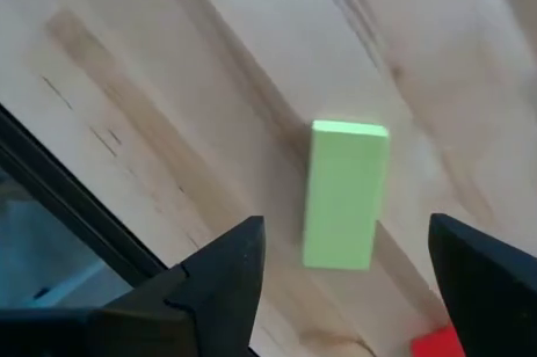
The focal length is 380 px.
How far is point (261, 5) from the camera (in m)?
0.139
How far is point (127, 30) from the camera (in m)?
0.142
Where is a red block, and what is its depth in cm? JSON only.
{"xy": [436, 349], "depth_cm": 18.8}
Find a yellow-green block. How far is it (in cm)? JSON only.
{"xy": [342, 192], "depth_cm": 15.2}
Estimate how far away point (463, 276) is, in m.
0.086
